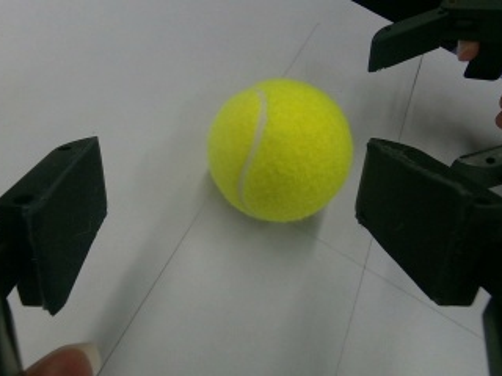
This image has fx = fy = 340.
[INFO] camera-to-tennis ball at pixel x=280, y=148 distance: 5.3 inches
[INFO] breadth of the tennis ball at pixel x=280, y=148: 2.5 inches
